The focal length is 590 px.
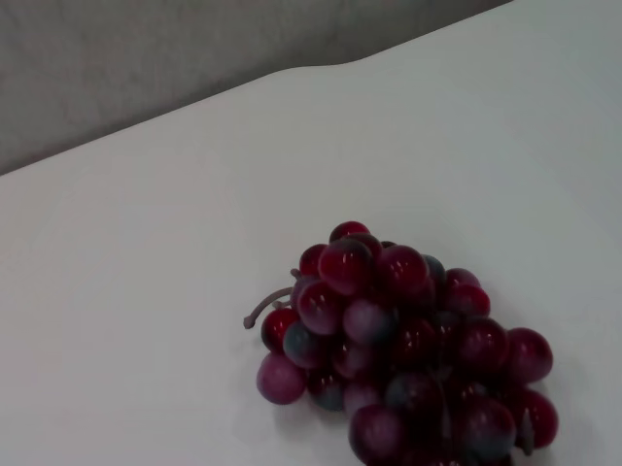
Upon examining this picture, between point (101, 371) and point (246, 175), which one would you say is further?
point (246, 175)

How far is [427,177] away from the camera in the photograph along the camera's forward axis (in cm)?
27.0

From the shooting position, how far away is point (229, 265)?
263 millimetres

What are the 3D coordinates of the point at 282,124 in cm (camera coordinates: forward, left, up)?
(32.4, 1.2, 6.1)

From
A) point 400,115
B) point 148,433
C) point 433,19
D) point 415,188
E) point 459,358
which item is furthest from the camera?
point 433,19

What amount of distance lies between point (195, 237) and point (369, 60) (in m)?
0.151

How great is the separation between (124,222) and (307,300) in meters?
0.153

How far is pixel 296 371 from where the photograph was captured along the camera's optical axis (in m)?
0.194

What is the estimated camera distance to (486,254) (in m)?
0.234

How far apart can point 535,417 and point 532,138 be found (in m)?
0.144

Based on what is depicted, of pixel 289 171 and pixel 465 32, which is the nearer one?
pixel 289 171

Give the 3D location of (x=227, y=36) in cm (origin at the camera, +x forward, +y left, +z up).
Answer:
(35.7, 4.6, 12.0)

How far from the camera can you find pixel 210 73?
37.1cm

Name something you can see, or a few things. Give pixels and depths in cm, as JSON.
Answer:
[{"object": "white table", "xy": [147, 290], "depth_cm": 26.4}, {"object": "grape", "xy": [408, 349], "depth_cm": 17.2}]

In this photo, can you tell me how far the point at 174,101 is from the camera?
37.7 centimetres

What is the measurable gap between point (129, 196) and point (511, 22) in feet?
0.760

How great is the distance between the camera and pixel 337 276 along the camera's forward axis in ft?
0.576

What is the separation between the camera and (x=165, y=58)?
14.00 inches
